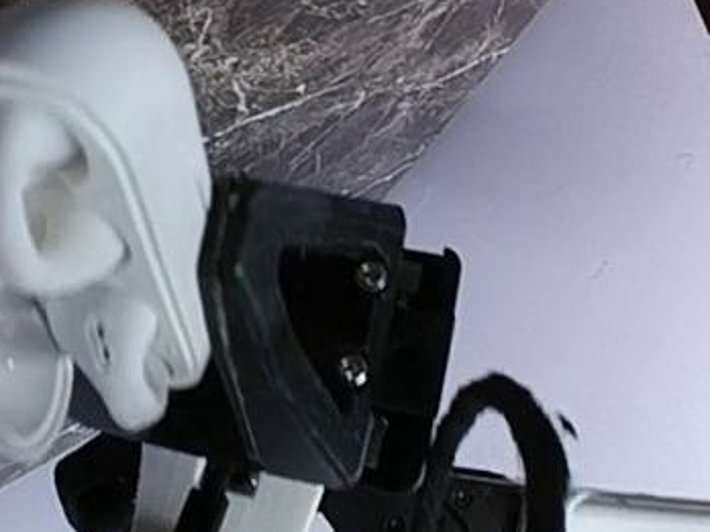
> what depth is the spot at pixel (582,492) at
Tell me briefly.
Close to 24.0 cm.
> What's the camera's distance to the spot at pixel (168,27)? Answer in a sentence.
The camera is 24.2 cm from the spot at pixel (168,27).
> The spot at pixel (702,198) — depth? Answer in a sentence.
It's roughly 60.4 cm from the lens.
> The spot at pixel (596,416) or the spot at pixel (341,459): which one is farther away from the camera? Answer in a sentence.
That would be the spot at pixel (596,416).
